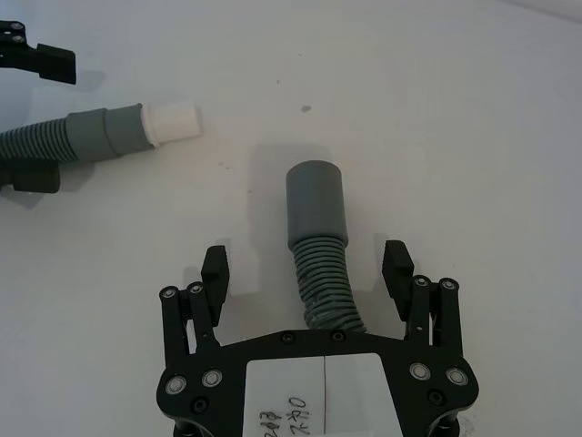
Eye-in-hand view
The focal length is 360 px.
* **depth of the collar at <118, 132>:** 178 millimeters
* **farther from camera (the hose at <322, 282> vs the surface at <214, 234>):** The surface at <214, 234>
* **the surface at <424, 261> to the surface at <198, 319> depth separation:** 27 millimeters
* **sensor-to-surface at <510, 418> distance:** 140 millimeters
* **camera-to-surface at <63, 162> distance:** 183 millimeters
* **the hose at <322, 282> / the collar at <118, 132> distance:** 126 millimeters
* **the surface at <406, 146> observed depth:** 192 millimeters
